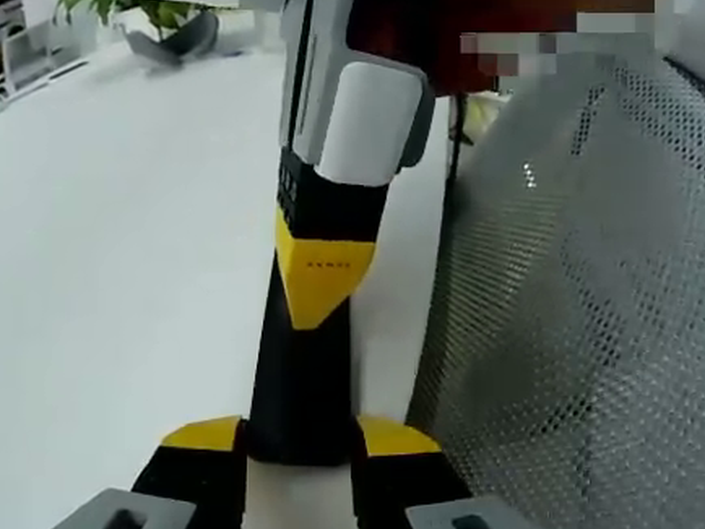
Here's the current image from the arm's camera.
**Does the spot at x=533, y=117 lie beyond 40 cm of the camera? (yes/no)**
no

**Tell me the distance between the camera and the spot at x=275, y=425. Answer in centimeters.**
10.3

**the spot at x=95, y=167 further than 20 cm from cam
(yes/no)**
yes

**How far from the camera would you say the spot at x=317, y=479 is? Answer in centimeters.**
11.1

**Give the depth of the spot at x=137, y=354 relative to the camera. Answer in centimeters.**
13.6

